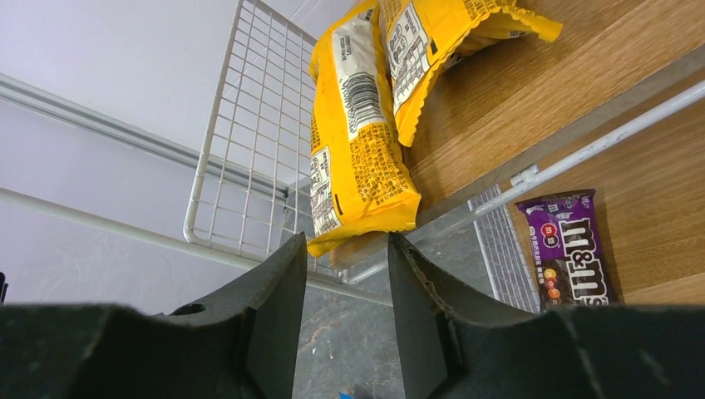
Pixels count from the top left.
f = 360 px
the spot at (190,307) camera depth: 75 mm
the spot at (99,48) depth (from camera): 508 mm
the spot at (278,317) distance to camera: 87 mm
the spot at (67,76) depth (from camera): 569 mm
less depth (the spot at (189,75) vs the spot at (315,51)): the spot at (315,51)
the spot at (38,36) observed depth: 498 mm
